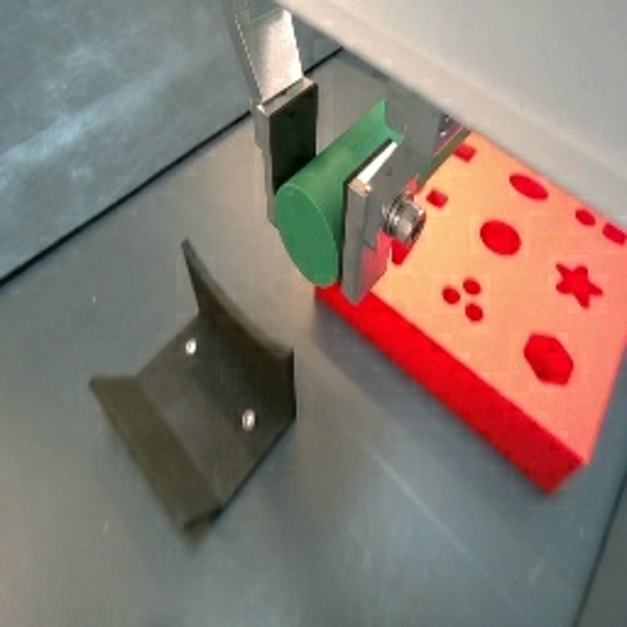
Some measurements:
The spot at pixel [101, 246] from the board near [503, 307], distance? No need to be exact.
392mm.
the depth at the spot at pixel [508, 253]? No need to be exact.
329mm.
If you measured from the camera, would the spot at pixel [265, 488] or the spot at pixel [101, 246] be closer?
The spot at pixel [265, 488].
Tell me how far into the scene the board near [503, 307] sits, measured from the camera. No need to be exact.
301mm.
how far away is the fixture near [211, 393] from the camera in this shot
No need to be exact.
316mm.
Which is nearest the camera out of the spot at pixel [432, 290] and the spot at pixel [33, 246]?
The spot at pixel [432, 290].
what's the real distance the spot at pixel [508, 253] to the fixture near [211, 393]
No need to be exact.
268mm.
